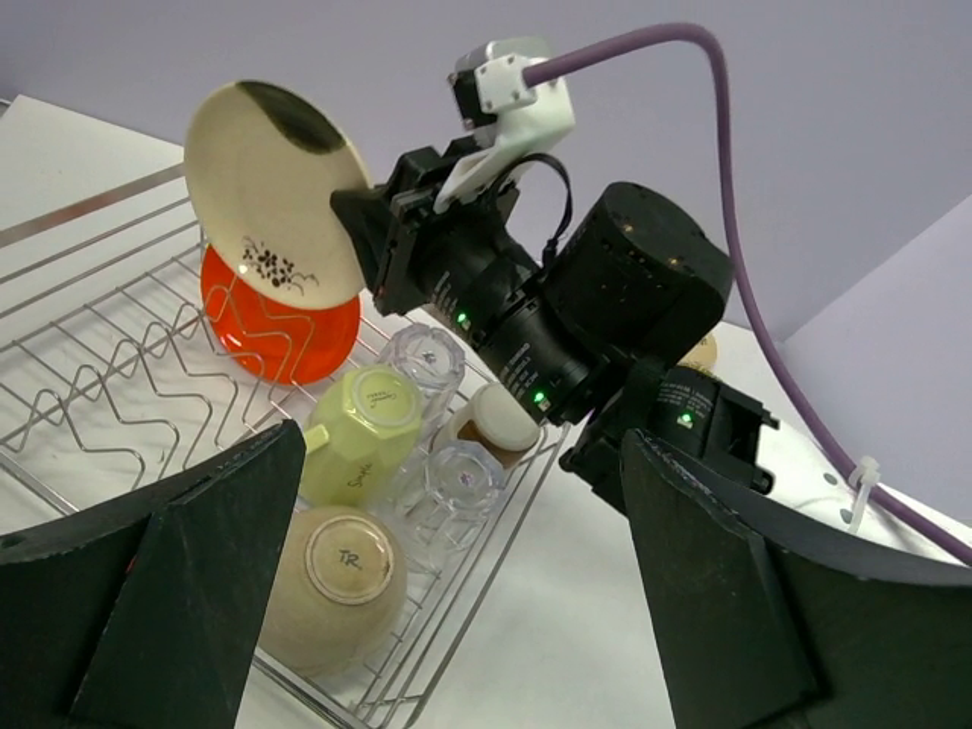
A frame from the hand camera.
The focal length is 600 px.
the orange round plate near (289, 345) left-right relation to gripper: left
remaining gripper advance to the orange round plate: 256 millimeters
